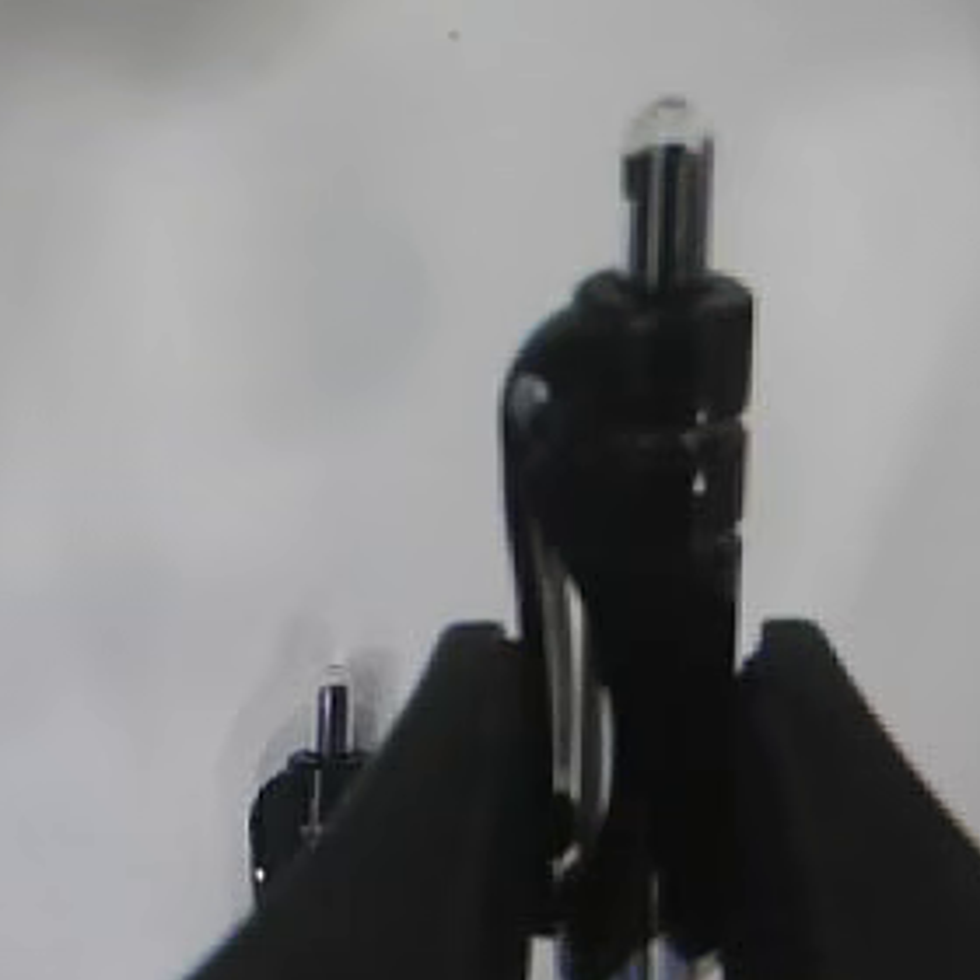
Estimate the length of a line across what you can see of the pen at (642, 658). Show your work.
Physical size ≈ 1.3 cm
Endpoints: (523, 654), (736, 662)
Size in pixels = √((736 − 523)² + (662 − 654)²) = 213 px
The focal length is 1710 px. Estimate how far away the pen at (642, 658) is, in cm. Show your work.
Distance = focal length × physical size ÷ size in pixels = 1710 × 1.3 ÷ 213 = 10.4 cm
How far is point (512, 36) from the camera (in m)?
0.24
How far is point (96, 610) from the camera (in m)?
0.23
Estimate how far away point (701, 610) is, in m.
0.10
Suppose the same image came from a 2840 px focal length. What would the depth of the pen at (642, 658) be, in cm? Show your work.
Distance = focal length × physical size ÷ size in pixels = 2840 × 1.3 ÷ 213 = 17.3 cm
